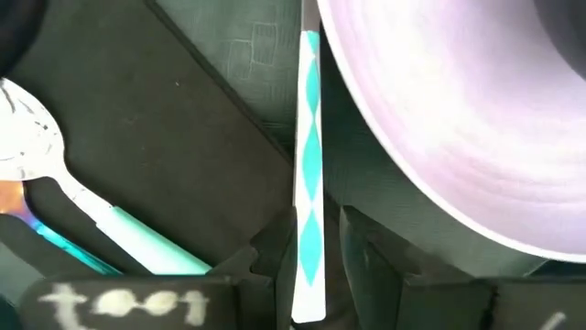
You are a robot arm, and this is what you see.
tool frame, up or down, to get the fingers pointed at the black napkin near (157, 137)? It's up.
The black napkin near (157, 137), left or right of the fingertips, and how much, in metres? It comes to 0.071 metres to the left.
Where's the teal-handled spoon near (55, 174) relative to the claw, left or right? That's left.
